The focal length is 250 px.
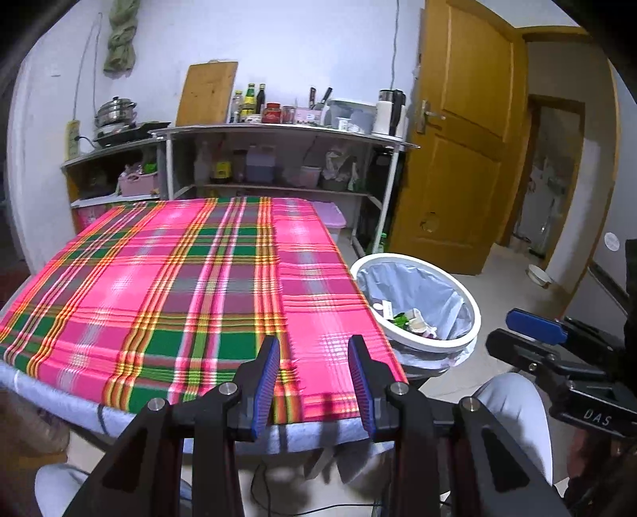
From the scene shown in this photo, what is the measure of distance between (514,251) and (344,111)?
2621mm

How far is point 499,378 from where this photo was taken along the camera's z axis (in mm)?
283

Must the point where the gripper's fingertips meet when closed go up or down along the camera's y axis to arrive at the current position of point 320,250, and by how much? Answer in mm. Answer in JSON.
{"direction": "up", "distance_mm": 81}

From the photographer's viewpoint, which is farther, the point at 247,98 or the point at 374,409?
the point at 247,98

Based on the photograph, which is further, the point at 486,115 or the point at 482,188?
the point at 482,188

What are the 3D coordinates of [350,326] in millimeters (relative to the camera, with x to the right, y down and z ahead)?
(38, 53, 261)

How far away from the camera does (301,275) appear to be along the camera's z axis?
33.6 centimetres

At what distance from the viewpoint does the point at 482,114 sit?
899 millimetres

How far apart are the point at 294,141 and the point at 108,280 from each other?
4.262 ft

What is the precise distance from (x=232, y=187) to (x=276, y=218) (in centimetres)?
87.9

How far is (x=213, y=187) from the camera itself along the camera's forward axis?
4.113 ft

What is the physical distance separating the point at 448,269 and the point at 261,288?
1.494 m

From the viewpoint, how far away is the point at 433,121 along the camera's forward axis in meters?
0.947

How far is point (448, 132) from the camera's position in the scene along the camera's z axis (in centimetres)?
97.9

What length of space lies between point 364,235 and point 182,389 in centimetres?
140.3

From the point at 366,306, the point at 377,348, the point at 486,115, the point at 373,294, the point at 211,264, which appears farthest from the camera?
the point at 486,115

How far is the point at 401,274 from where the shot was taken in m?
0.488

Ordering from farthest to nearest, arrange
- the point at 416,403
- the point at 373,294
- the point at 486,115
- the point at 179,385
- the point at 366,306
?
the point at 486,115 → the point at 373,294 → the point at 366,306 → the point at 179,385 → the point at 416,403

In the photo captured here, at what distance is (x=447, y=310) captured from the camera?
0.425 meters

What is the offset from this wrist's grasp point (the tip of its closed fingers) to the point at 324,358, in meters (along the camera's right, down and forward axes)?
(0.008, 0.040, 0.089)

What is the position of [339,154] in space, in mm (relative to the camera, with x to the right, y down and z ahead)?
(118, -608, 1095)

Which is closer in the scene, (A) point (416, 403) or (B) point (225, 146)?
(A) point (416, 403)

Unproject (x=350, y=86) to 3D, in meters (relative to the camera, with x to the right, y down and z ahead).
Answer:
(0.201, -1.131, 1.101)

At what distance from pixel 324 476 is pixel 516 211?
3.047 metres

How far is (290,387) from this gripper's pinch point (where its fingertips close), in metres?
0.079

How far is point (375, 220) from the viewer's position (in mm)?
1305

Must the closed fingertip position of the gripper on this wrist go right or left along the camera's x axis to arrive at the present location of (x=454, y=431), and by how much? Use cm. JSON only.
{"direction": "right", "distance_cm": 4.6}
